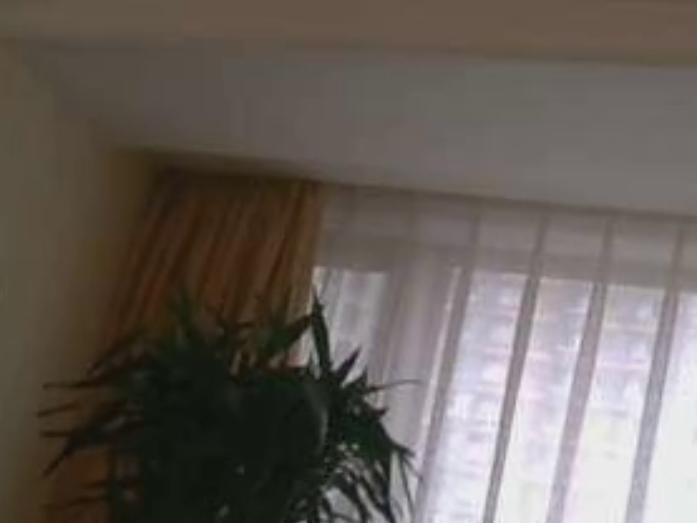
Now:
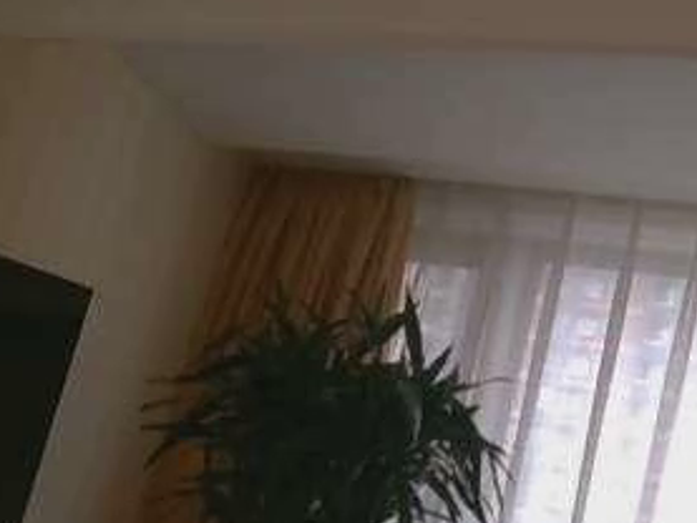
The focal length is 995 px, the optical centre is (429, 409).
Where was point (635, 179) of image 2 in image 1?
[541, 185]
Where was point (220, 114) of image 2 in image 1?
[123, 115]
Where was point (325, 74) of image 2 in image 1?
[230, 75]
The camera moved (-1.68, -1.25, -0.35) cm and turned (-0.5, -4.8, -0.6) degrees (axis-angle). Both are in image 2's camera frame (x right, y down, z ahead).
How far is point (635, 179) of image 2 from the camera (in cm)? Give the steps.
Same point in image 1: (541, 185)
Lens distortion: small
Corrected for the turn = (541, 185) rotated by (0.5, 4.8, 0.6) degrees = (629, 174)
Disparity in x = 629 − 635 = -6 px, too small to triangulate
Depth ≈ 244.2 cm
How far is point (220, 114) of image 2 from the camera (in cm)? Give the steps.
Same point in image 1: (123, 115)
Lens distortion: small
Corrected for the turn = (123, 115) rotated by (0.5, 4.8, 0.6) degrees = (215, 109)
Disparity in x = 215 − 220 = -5 px, too small to triangulate
Depth ≈ 253.7 cm
